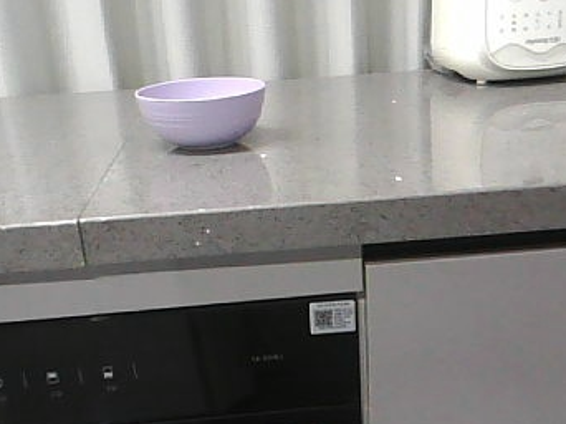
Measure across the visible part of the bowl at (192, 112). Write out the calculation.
Real size ≈ 11.8 cm
Endpoints: (141, 112), (260, 112)
Apparent size = 260 - 141 = 119 px
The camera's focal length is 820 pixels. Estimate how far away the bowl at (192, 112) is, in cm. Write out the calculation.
Depth = focal length · real size / apparent size = 820 · 11.8 / 119 = 81.3 cm
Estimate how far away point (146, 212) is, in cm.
65.9
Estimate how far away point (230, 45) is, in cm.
125.3
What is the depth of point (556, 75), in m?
1.133
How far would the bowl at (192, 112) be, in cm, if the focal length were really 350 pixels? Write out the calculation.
Depth = focal length · real size / apparent size = 350 · 11.8 / 119 = 34.7 cm
